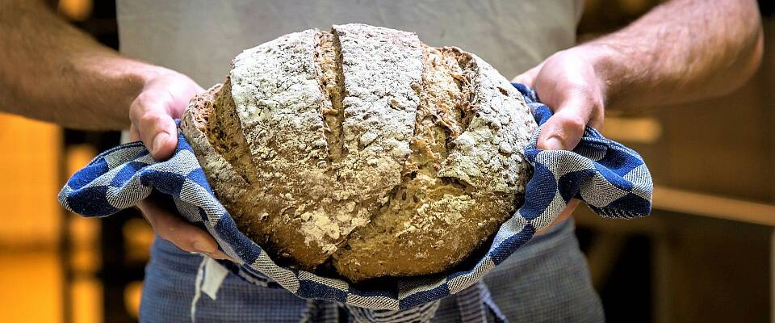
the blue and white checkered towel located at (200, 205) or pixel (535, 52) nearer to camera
the blue and white checkered towel located at (200, 205)
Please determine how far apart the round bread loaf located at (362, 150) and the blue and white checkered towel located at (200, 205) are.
0.14 meters
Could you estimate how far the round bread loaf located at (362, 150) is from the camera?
0.87 meters
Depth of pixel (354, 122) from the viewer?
0.88 meters
